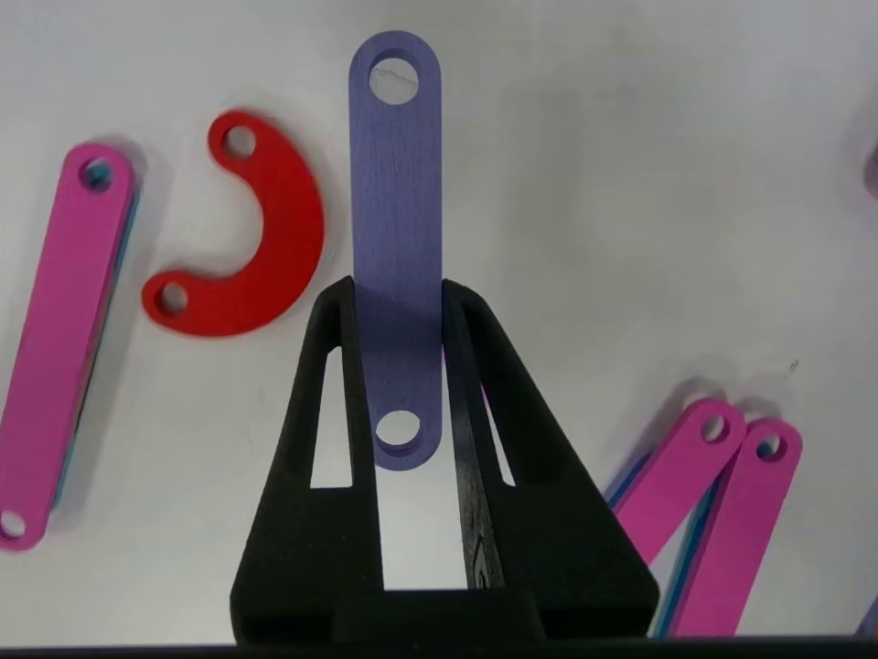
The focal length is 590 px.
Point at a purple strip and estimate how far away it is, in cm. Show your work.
Pixel: (394, 183)
Edge pixels: (353, 251), (441, 250)
Apparent span = sqrt((441 - 353)^2 + (251 - 250)^2) = 88 px
Physical span ≈ 1.8 cm
Depth = focal length * physical span / apparent span = 590 * 1.8 / 88 = 12.1 cm
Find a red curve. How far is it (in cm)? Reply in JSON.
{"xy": [261, 261], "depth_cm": 17.7}
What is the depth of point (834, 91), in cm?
17.5
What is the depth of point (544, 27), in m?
0.171
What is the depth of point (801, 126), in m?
0.177
